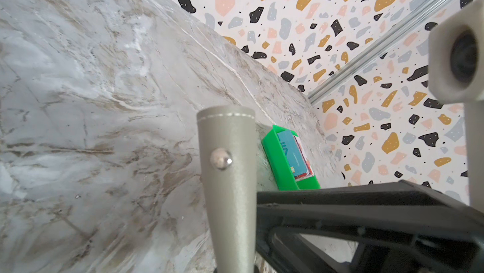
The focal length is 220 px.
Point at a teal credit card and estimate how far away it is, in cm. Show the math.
Position in the image: (298, 165)
Edge pixels: (283, 131), (301, 174)
Size in pixels = √((301 - 283)² + (174 - 131)²) = 47 px
Real size ≈ 8.7 cm
Distance = focal length × real size / size in pixels = 220 × 8.7 / 47 = 40.7 cm
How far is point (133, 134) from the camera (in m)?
0.262
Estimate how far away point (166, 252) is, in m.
0.224
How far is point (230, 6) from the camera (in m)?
0.543
